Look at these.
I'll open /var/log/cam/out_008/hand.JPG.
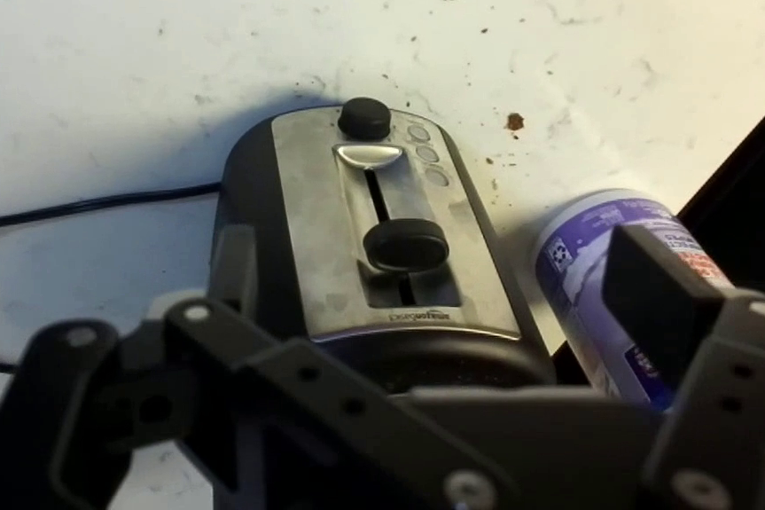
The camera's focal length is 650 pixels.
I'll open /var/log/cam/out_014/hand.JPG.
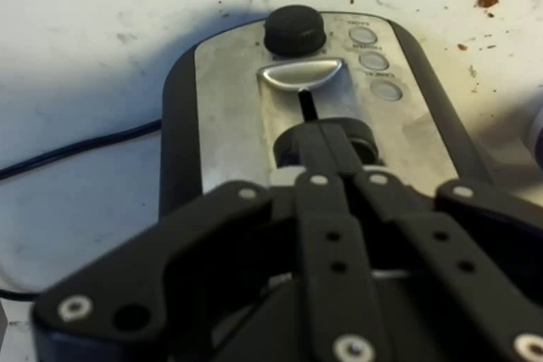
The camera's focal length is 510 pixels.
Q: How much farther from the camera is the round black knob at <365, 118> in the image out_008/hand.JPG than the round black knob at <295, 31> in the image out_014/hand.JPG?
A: 11.7 cm
